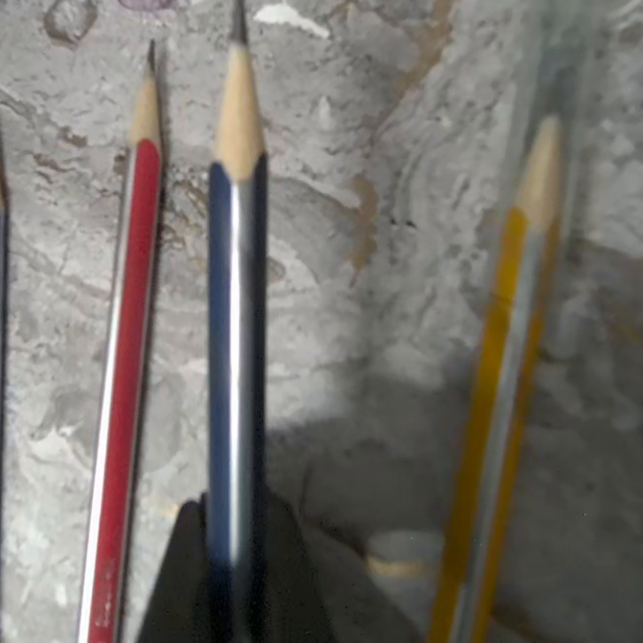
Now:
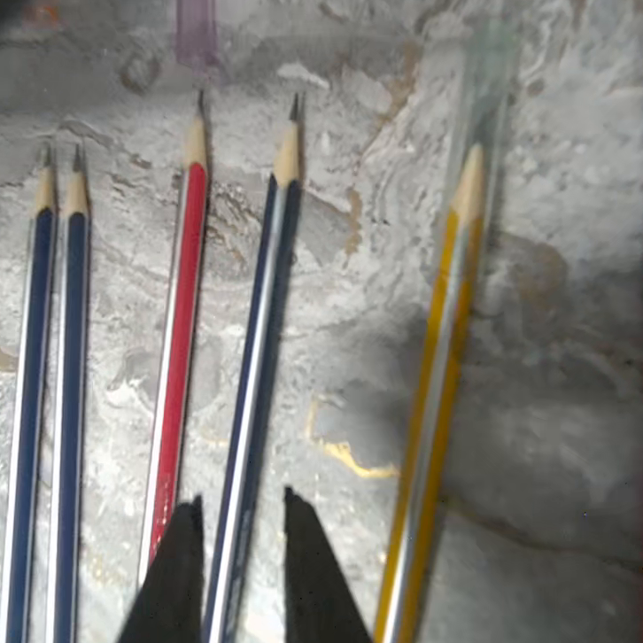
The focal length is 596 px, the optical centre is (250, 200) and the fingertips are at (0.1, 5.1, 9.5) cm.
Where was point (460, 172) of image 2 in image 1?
[523, 155]
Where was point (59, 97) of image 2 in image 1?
out of view
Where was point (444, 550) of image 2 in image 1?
out of view
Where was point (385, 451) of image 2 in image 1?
[411, 541]
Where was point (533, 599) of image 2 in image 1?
out of view
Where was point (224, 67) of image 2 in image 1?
[183, 10]
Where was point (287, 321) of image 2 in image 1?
[271, 358]
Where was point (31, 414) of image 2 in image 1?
out of view
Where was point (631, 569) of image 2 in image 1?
out of view
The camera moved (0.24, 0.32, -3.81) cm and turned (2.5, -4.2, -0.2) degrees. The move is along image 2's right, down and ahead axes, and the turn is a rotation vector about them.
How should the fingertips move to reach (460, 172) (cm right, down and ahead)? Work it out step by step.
In image 1: (523, 155)
Lens distortion: small
Corrected for the turn = (523, 155) rotated by (-2.5, 4.2, 0.2) degrees = (577, 181)
Disparity in x = 577 - 460 = 117 px
Pixels from centre = 577 - 250 = 327 px
Depth = (focal length * move right - pixels from centre * move ahead) / disparity = (596 * 0.24 - 327 * (-3.81)) / 117 = (143.04 - (-1245.87)) / 117 = 1388.91 / 117 = 11.9 cm
Right of the camera = (x - centre x) * depth / focal length = (460 - 250) * 11.9 / 596 = 4.2 cm
Down from the camera = (y - centre y) * depth / focal length = (172 - 200) * 11.9 / 596 = -0.6 cm
Offset = (right, down, depth) - fingertips = (4.2, -0.6, 11.9) - (0.1, 5.1, 9.5) = (4.1, -5.7, 2.4) cm
Would closing now pinch that exact spot? no
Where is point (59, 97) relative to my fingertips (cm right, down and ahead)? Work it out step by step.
In image 1: out of view, so can't triangulate
Estimated depth: about 18.6 cm
Right of the camera: about -5.9 cm
Down from the camera: about -3.0 cm
Offset = (right, down, depth) - fingertips = (-5.9, -3.0, 18.6) - (0.1, 5.1, 9.5) = (-6.0, -8.1, 9.1) cm
Would closing now pinch that exact spot? no
